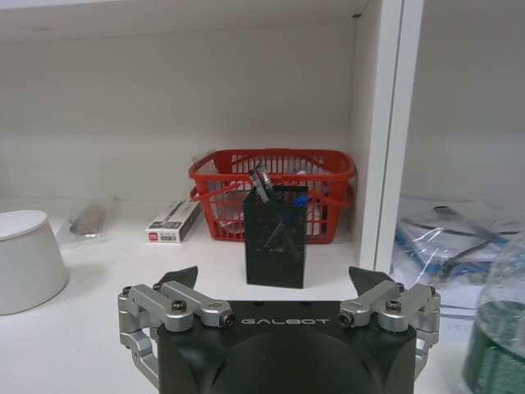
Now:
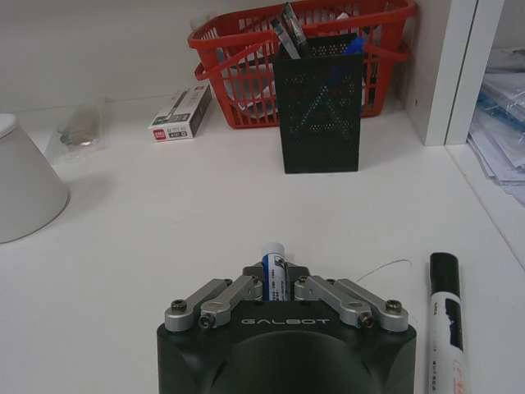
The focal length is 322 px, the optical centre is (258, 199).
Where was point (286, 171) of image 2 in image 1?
[247, 282]
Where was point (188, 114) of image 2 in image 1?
[179, 223]
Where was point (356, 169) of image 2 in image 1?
[301, 287]
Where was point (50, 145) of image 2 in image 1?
[60, 233]
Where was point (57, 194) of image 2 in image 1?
[59, 277]
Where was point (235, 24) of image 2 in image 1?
[228, 157]
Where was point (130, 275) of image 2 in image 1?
[106, 353]
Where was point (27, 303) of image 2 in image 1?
[14, 369]
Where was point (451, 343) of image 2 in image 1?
out of view
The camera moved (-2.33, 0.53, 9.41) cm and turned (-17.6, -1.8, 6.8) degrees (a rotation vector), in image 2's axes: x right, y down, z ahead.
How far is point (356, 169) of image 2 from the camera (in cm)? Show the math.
In image 1: (301, 287)
Lens distortion: small
Corrected for the turn = (301, 287) rotated by (17.6, 1.8, -6.8) degrees = (314, 180)
Disparity in x = 314 - 356 = -42 px
Pixels from centre = 314 - 258 = 56 px
Depth = (focal length * move right - pixels from centre * move ahead) / disparity = (322 * (-2.33) - 56 * 9.41) / (-42) = (-750.26 - 526.96) / (-42) = -1277.22 / (-42) = 30.4 cm
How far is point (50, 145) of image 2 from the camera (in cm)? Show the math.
In image 1: (60, 233)
Lens distortion: small
Corrected for the turn = (60, 233) rotated by (17.6, 1.8, -6.8) degrees = (72, 156)
Disparity in x = 72 - 50 = 22 px
Pixels from centre = 72 - 258 = -186 px
Depth = (focal length * move right - pixels from centre * move ahead) / disparity = (322 * (-2.33) - (-186) * 9.41) / 22 = (-750.26 - (-1750.26)) / 22 = 1000 / 22 = 45.5 cm
